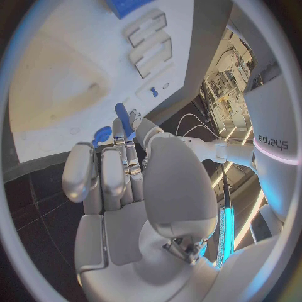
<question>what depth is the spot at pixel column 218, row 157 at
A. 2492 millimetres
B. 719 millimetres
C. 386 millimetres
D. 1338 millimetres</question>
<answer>C</answer>
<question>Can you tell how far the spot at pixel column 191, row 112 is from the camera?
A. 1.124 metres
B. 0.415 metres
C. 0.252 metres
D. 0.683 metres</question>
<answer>D</answer>
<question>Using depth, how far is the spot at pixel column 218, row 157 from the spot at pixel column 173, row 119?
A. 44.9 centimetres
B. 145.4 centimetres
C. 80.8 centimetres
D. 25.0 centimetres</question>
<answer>A</answer>
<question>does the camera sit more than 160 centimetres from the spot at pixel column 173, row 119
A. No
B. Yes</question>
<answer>A</answer>
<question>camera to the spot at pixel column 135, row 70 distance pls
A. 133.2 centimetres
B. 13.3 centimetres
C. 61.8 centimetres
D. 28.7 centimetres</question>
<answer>B</answer>
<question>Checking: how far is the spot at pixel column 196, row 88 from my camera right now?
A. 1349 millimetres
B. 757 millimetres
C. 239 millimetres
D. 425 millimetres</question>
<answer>D</answer>
